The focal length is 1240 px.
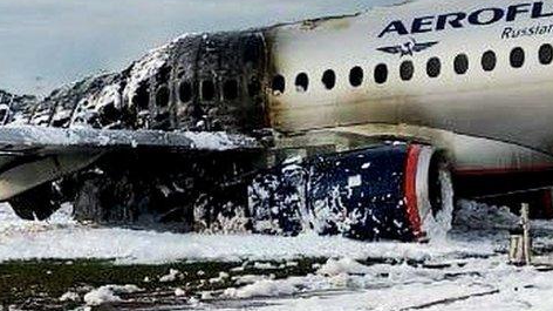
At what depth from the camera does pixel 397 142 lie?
17.4m

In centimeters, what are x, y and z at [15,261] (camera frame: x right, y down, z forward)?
(-315, 128, 1477)

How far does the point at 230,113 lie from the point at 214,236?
305 cm

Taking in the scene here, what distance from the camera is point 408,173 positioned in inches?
632

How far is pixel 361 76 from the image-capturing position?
18.1 m

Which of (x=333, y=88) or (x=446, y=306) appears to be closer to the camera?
(x=446, y=306)

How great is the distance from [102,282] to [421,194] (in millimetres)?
5053

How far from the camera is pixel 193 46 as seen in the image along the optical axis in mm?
19721

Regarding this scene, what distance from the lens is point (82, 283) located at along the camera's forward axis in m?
12.5

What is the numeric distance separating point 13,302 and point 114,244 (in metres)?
4.84

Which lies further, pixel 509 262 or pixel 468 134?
pixel 468 134

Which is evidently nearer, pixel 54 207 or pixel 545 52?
pixel 545 52

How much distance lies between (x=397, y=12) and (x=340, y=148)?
2271 millimetres

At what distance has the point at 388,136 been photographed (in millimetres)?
17804

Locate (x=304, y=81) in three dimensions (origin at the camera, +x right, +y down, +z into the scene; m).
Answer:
(0.41, -1.11, 18.63)

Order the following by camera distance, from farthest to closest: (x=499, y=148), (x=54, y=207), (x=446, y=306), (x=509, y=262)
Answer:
(x=54, y=207) > (x=499, y=148) > (x=509, y=262) > (x=446, y=306)

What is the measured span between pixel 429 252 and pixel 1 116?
437 inches

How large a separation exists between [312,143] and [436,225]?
8.68 feet

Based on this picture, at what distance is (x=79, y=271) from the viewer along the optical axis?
44.4ft

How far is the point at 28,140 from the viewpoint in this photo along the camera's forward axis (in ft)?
55.8

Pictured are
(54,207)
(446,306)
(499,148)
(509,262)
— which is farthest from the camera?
(54,207)

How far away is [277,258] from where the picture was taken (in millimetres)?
14720

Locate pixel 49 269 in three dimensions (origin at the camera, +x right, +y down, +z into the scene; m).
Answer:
(-2.56, 1.29, 13.80)
